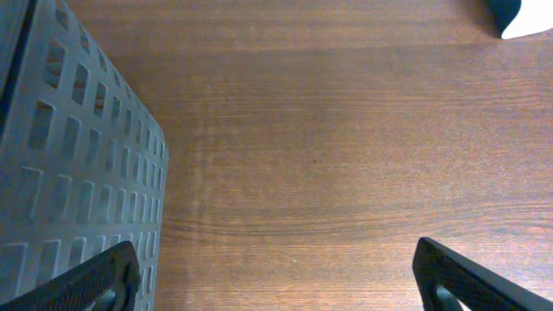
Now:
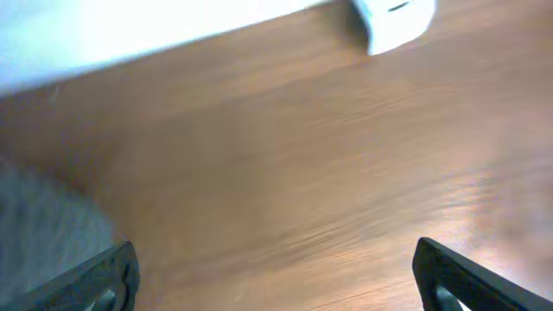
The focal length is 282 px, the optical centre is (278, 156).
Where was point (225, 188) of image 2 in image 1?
[301, 145]
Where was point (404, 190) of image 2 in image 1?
[494, 196]
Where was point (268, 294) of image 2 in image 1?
[325, 263]
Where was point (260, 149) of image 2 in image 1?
[346, 112]
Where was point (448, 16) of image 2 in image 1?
out of view
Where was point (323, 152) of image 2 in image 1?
[414, 133]
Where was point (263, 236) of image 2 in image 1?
[331, 204]
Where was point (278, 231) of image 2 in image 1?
[349, 203]
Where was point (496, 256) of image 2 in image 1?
out of view
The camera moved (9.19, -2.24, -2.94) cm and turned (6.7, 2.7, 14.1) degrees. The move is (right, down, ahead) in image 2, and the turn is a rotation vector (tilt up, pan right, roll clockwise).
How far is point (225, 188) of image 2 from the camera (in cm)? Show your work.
Match in image 1: (301, 145)
Lens distortion: small
Corrected for the turn = (301, 145) rotated by (-6.7, -2.7, -14.1) degrees = (288, 174)
Shift in x = 288 − 225 = 63 px
Pixels from centre = 288 − 278 = 10 px
Depth = (focal length × move right − pixels from centre × move ahead) / shift = (282 × 9.19 − 10 × (-2.94)) / 63 = (2591.58 − (-29.4)) / 63 = 2620.98 / 63 = 41.6 cm
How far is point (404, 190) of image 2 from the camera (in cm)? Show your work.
Match in image 1: (494, 196)
Lens distortion: small
Corrected for the turn = (494, 196) rotated by (-6.7, -2.7, -14.1) degrees = (483, 176)
Shift in x = 483 − 404 = 79 px
Pixels from centre = 483 − 278 = 205 px
Depth = (focal length × move right − pixels from centre × move ahead) / shift = (282 × 9.19 − 205 × (-2.94)) / 79 = (2591.58 − (-602.7)) / 79 = 3194.28 / 79 = 40.4 cm
